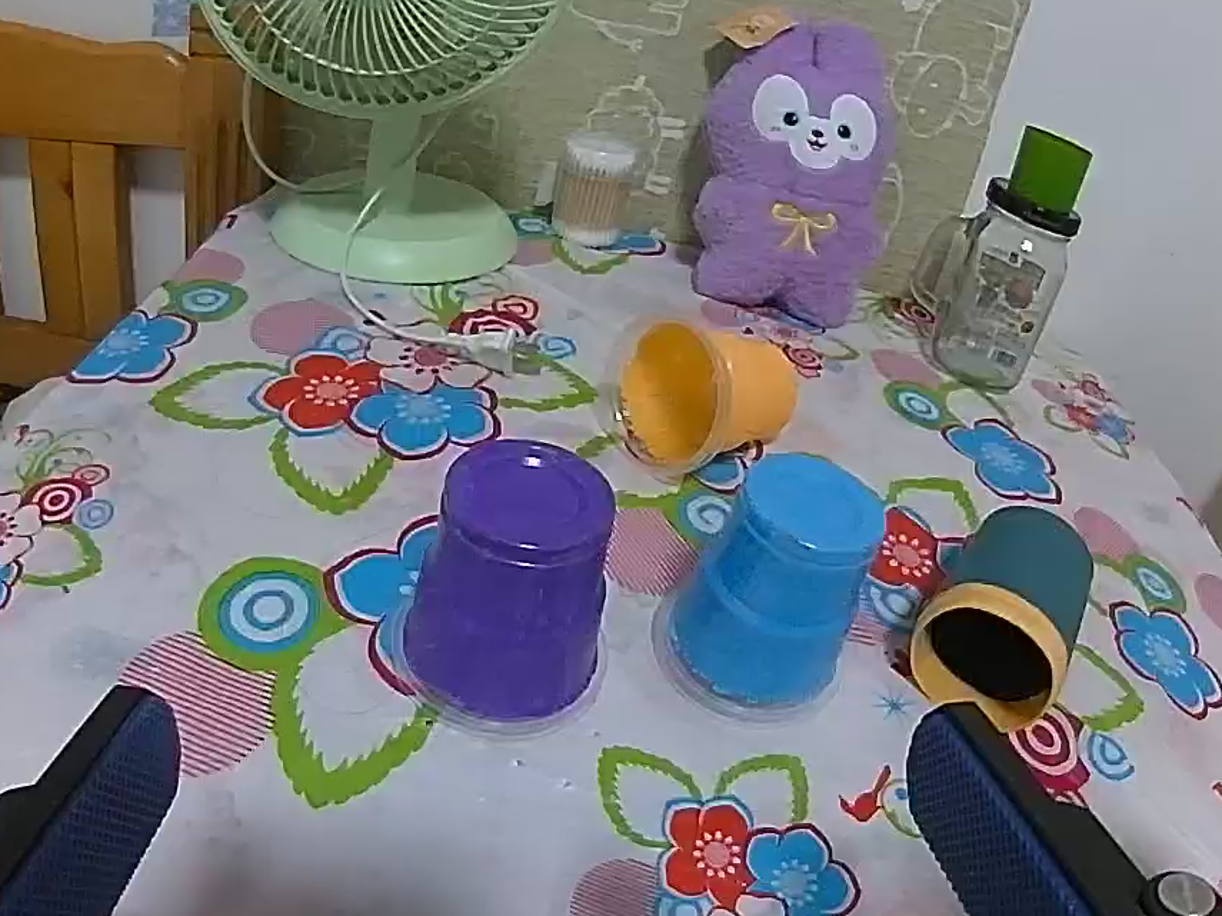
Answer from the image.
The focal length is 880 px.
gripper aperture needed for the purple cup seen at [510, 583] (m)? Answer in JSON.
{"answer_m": 0.059}
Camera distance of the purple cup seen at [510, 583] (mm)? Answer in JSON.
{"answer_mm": 256}
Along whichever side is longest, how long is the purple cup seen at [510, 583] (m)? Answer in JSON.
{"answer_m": 0.094}
